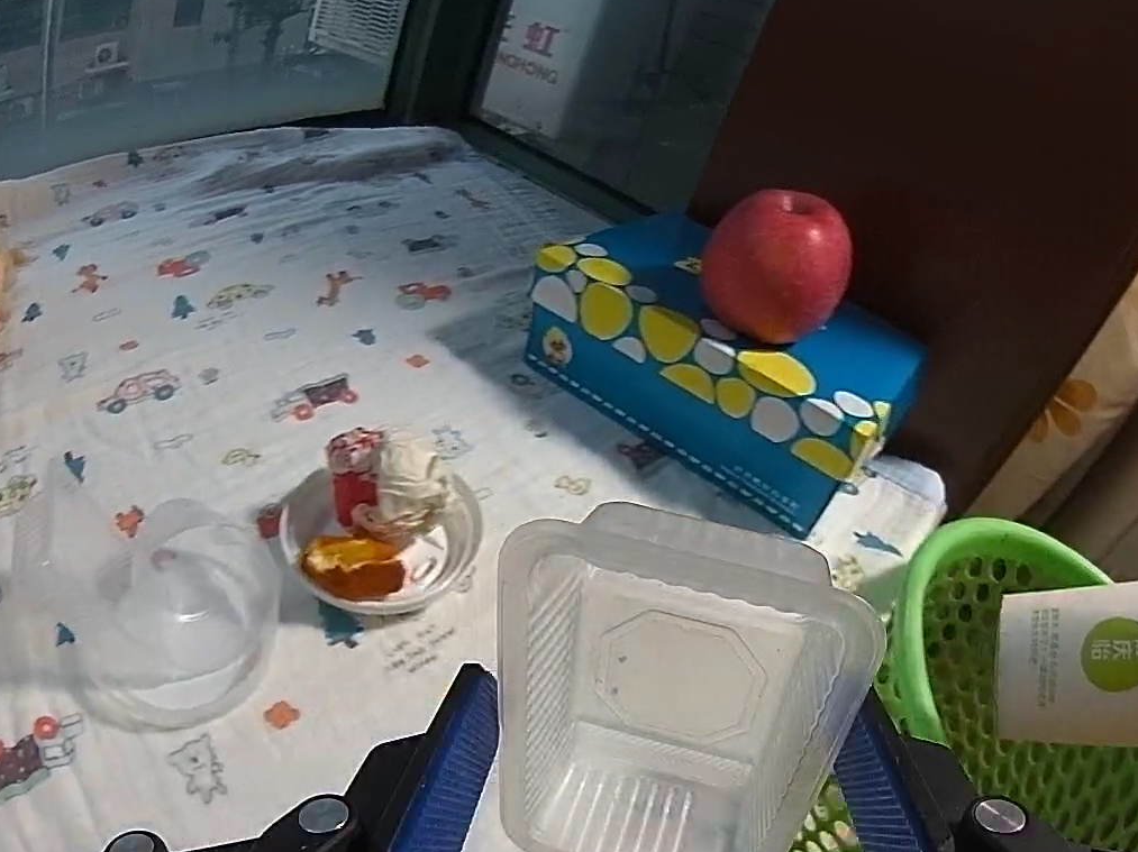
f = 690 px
Suppose two grippers wait at opposite side edges of the image. Which one, left or right, has the shorter reach to the patterned cloth @ x=224, y=302?
[a] left [b] right
Answer:
[a]
Someone sharing the camera's viewpoint is told to glance toward the blue box @ x=780, y=423. With 12 o'clock straight ahead, should they glance nearer 9 o'clock or 3 o'clock?
[a] 3 o'clock [b] 9 o'clock
Answer:
[a]
